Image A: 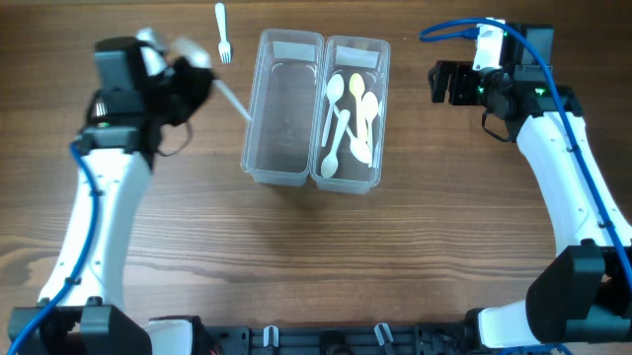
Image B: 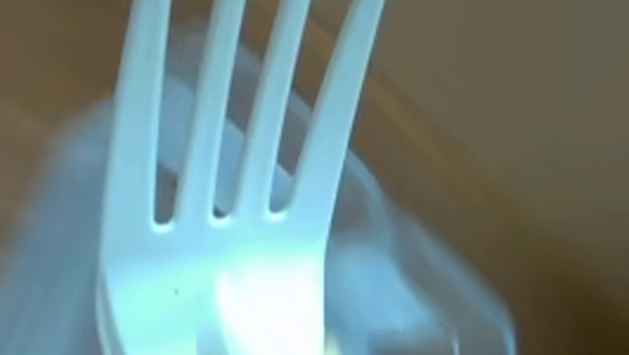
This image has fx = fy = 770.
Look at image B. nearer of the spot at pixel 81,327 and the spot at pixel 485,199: The spot at pixel 81,327
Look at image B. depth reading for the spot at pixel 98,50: 38.0 cm
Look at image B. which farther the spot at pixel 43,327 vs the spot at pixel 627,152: The spot at pixel 627,152
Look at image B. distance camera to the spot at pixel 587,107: 56.9 cm
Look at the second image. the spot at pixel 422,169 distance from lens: 58.0 cm
